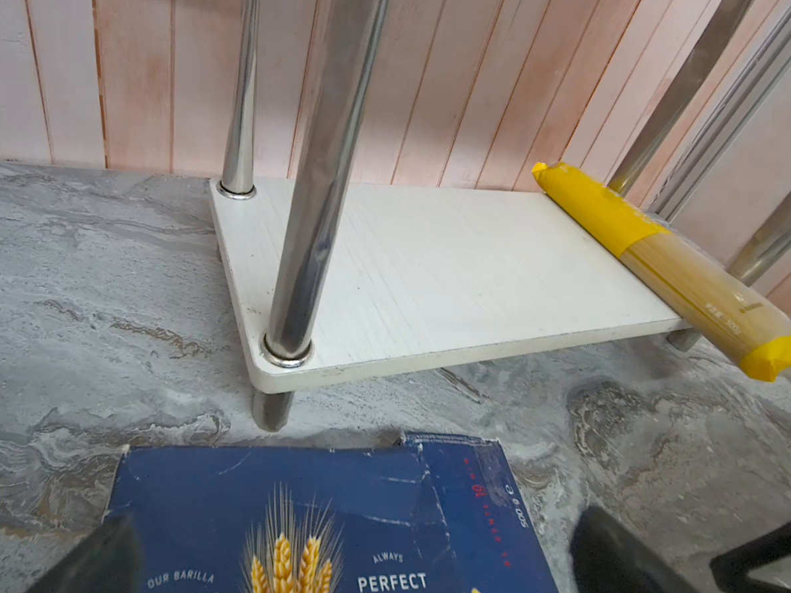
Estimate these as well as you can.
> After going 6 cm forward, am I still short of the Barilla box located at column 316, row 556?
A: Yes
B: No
B
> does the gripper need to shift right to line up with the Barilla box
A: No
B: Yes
A
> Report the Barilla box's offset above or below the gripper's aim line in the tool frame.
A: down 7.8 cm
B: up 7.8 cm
A
